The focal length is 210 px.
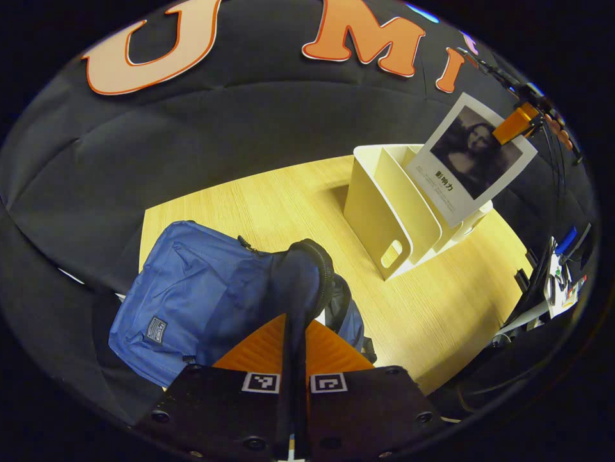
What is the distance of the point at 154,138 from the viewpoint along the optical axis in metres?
0.325

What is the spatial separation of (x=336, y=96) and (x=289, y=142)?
20.3cm

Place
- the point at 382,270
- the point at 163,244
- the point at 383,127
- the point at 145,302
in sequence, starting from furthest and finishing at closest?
the point at 383,127, the point at 382,270, the point at 163,244, the point at 145,302

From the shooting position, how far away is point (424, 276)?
0.425 m

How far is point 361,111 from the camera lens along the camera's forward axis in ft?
1.674

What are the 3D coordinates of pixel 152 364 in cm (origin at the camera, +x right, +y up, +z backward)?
(-22.0, -22.4, -17.0)

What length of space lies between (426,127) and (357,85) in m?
0.461

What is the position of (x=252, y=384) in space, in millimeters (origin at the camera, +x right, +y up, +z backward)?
(-20, -70, -58)

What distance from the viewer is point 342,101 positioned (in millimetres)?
451

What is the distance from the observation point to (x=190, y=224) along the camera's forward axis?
0.336m

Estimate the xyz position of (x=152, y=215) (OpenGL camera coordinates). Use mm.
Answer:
(-467, 57, -493)

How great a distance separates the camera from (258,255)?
35.1 centimetres

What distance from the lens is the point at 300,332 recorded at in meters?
0.119

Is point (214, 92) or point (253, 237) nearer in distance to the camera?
point (214, 92)

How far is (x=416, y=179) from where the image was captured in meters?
0.407

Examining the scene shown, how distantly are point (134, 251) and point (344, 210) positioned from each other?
0.644 m

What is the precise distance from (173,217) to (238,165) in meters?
0.253

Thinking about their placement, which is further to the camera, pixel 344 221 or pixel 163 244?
pixel 344 221

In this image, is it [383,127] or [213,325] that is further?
[383,127]

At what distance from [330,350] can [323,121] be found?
59.0 centimetres

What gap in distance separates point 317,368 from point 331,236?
0.420 meters

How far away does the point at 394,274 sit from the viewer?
0.423m

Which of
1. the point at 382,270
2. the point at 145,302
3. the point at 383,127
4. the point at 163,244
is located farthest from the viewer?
the point at 383,127
